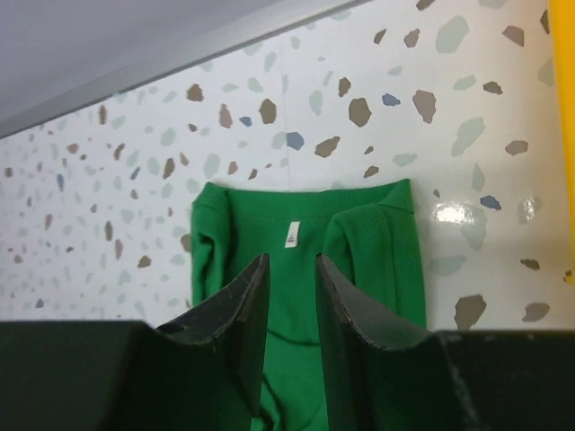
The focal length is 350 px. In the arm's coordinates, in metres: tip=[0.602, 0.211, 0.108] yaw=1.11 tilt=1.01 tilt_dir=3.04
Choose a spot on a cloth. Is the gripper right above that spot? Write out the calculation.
Cloth: at (360, 226)
Where the gripper would land: (346, 256)
Offset right in the picture ≈ 0.011 m
Offset up in the picture ≈ 0.017 m
Picture right, in the arm's axes = (cos(yaw), sin(yaw)) = (cos(1.11), sin(1.11)) = (0.445, 0.896)
Picture up, in the arm's axes = (-sin(yaw), cos(yaw)) = (-0.896, 0.445)
Move = offset right × picture right + offset up × picture up = 0.011 × (0.445, 0.896) + 0.017 × (-0.896, 0.445) = (-0.010, 0.017) m
Target = tip + move = (0.602, 0.211) + (-0.010, 0.017) = (0.592, 0.228) m
Length of the move = √((-0.010)² + 0.017²) = 0.01972 m
Lined up (within 0.02 m)? 0.01972 < 0.02, so yes
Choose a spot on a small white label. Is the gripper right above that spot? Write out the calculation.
Small white label: at (294, 226)
Where the gripper would land: (346, 256)
Offset right in the picture ≈ -0.047 m
Offset up in the picture ≈ 0.018 m
Picture right, in the arm's axes = (cos(yaw), sin(yaw)) = (cos(1.11), sin(1.11)) = (0.445, 0.896)
Picture up, in the arm's axes = (-sin(yaw), cos(yaw)) = (-0.896, 0.445)
Move = offset right × picture right + offset up × picture up = -0.047 × (0.445, 0.896) + 0.018 × (-0.896, 0.445) = (-0.037, -0.034) m
Target = tip + move = (0.602, 0.211) + (-0.037, -0.034) = (0.565, 0.177) m
Length of the move = √((-0.037)² + (-0.034)²) = 0.050 m
Lined up (within 0.02 m)? 0.050 ≥ 0.02, so no
